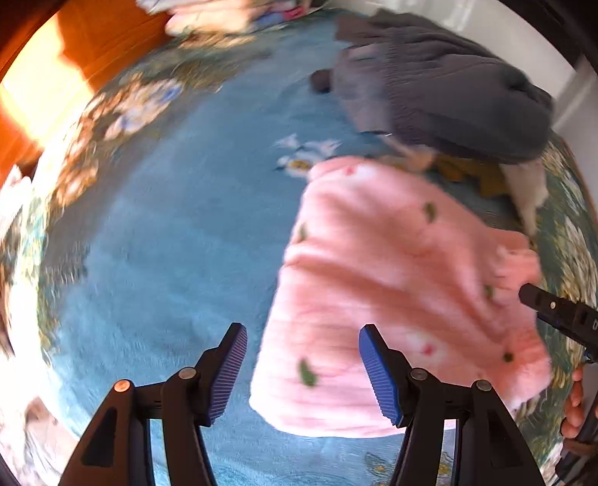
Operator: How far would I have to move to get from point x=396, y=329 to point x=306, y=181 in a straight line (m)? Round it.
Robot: 0.21 m
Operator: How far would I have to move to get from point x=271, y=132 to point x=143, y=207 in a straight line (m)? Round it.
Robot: 0.21 m
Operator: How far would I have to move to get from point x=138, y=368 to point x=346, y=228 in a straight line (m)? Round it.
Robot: 0.25 m
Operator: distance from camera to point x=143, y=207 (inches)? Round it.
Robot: 10 in
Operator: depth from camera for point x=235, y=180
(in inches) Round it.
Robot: 11 in
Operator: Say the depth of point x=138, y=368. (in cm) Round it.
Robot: 18 cm
